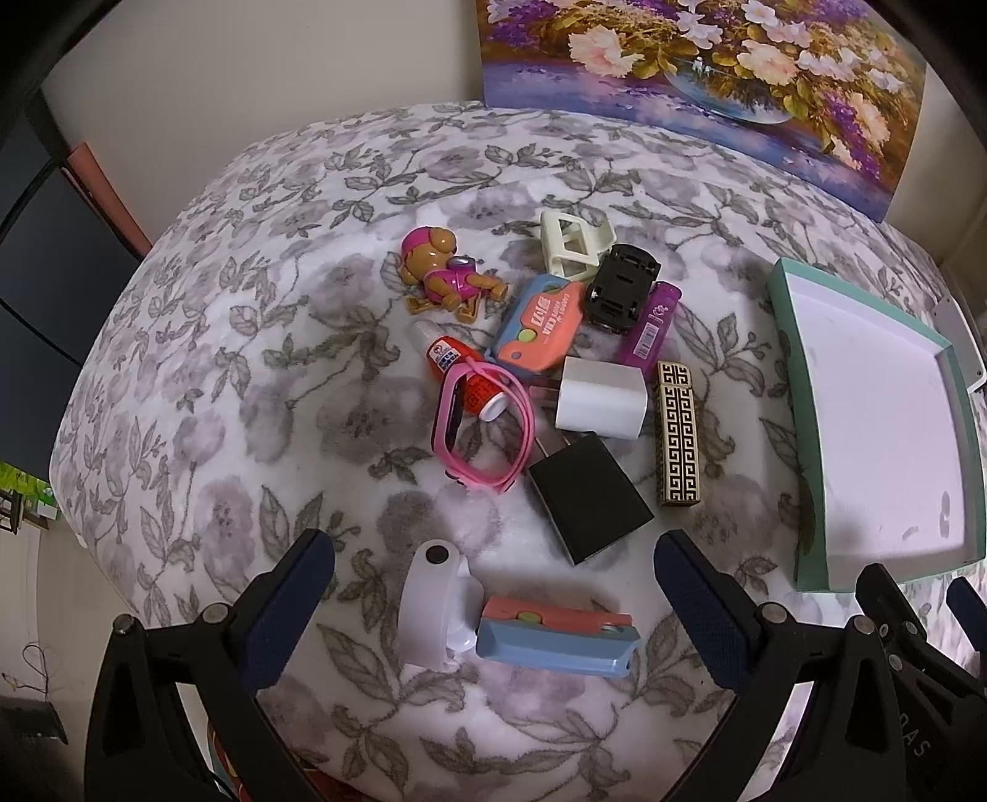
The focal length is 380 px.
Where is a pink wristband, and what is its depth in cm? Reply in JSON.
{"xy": [450, 402], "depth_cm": 18.3}
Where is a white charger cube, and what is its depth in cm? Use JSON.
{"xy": [601, 396], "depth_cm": 17.1}
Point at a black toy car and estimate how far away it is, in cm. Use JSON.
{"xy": [618, 290], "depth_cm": 20.5}
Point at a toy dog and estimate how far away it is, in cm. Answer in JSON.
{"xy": [450, 279], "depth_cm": 22.5}
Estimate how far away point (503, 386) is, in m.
0.182
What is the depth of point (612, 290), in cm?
20.5
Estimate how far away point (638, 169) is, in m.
0.274
